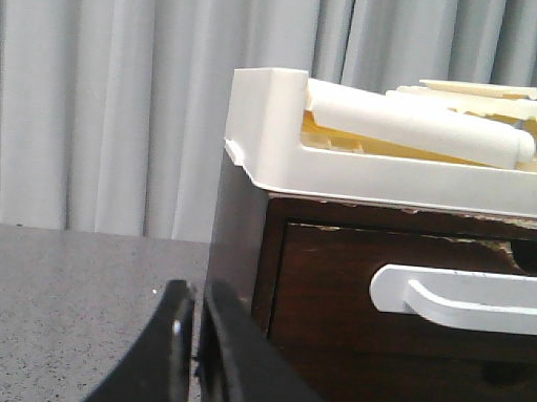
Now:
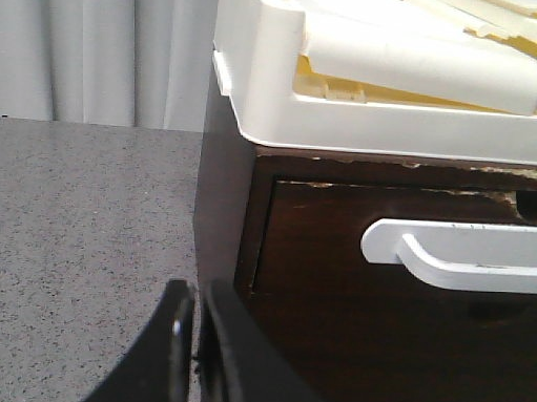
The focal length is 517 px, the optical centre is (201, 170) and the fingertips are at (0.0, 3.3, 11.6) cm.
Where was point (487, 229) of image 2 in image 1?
[488, 277]
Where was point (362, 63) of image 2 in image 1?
[359, 117]
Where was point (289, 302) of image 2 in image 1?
[303, 357]
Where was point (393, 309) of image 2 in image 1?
[408, 367]
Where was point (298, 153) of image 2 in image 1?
[307, 197]
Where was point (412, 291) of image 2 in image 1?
[424, 347]
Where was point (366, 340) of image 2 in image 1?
out of view
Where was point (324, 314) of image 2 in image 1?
[339, 371]
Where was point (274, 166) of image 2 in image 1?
[285, 207]
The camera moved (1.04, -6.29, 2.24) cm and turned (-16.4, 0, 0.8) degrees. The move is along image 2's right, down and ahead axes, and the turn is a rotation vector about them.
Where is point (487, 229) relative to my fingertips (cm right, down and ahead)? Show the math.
In image 1: (488, 277)
Lens distortion: small
Corrected for the turn = (488, 277) rotated by (16.4, 0, -0.8) degrees = (484, 123)
Disparity in y = 123 - 229 = -106 px
Pixels from centre = 123 - 170 = -47 px
Depth = (focal length * move down - pixels from centre * move ahead) / disparity = (517 * (-6.29) - (-47) * 2.24) / (-106) = (-3251.93 - (-105.28)) / (-106) = -3146.65 / (-106) = 29.7 cm
Right of the camera ≈ 16.3 cm
Down from the camera ≈ 3.4 cm
Offset = (right, down, depth) - fingertips = (16.3, 3.4, 29.7) - (0.0, 3.3, 11.6) = (16.3, 0.1, 18.1) cm
Is that point where the fingertips would close? no
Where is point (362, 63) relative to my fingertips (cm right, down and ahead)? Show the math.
In image 1: (359, 117)
Lens distortion: small
Corrected for the turn = (359, 117) rotated by (16.4, 0, -0.8) degrees = (369, -44)
Disparity in y = -44 - 63 = -107 px
Pixels from centre = -44 - 170 = -214 px
Depth = (focal length * move down - pixels from centre * move ahead) / disparity = (517 * (-6.29) - (-214) * 2.24) / (-107) = (-3251.93 - (-479.36)) / (-107) = -2772.57 / (-107) = 25.9 cm
Right of the camera = (x - centre x) * depth / focal length = (362 - 201) * 25.9 / 517 = 8.1 cm
Down from the camera = (y - centre y) * depth / focal length = (63 - 170) * 25.9 / 517 = -5.4 cm
Offset = (right, down, depth) - fingertips = (8.1, -5.4, 25.9) - (0.0, 3.3, 11.6) = (8.1, -8.7, 14.3) cm
Is that point where the fingertips would close? no
